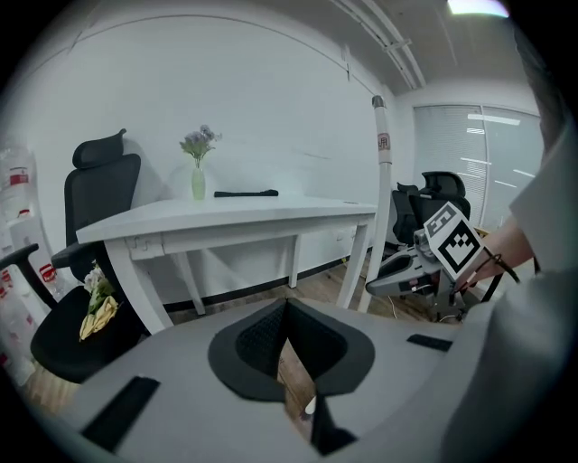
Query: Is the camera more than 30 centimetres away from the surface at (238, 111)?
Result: yes
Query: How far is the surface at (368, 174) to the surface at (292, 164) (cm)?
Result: Somewhere around 99.6 centimetres.
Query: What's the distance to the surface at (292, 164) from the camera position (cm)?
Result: About 86.7 centimetres.
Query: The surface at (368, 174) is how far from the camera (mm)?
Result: The camera is 1320 millimetres from the surface at (368, 174).
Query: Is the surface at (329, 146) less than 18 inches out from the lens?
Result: no
